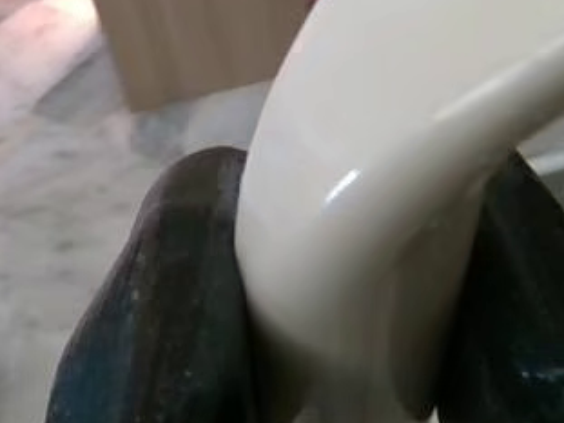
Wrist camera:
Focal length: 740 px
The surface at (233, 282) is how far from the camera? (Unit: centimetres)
6.6
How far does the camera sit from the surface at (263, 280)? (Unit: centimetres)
6.4
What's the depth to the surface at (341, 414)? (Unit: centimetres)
7.4
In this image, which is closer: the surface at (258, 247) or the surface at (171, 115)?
surface at (258, 247)
